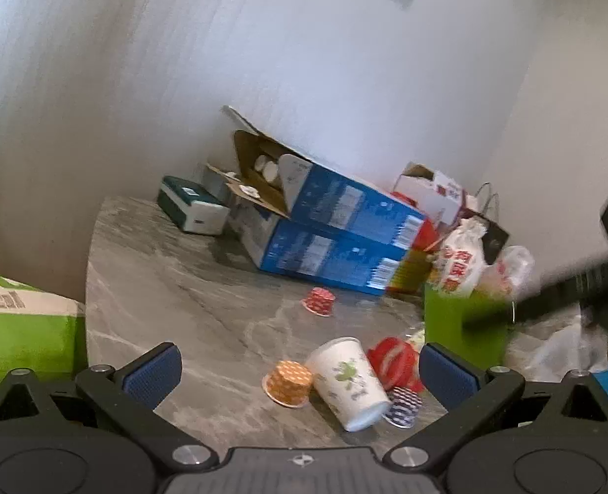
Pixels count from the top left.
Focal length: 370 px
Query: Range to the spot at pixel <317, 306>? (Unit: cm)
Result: 57.5
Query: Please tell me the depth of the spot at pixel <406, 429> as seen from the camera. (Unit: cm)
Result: 38.0
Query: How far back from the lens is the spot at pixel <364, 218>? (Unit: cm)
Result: 68.0
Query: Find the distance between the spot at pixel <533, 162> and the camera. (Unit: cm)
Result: 105.8
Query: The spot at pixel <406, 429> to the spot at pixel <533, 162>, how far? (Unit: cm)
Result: 107.1
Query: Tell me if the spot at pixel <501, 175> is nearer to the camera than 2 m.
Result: Yes
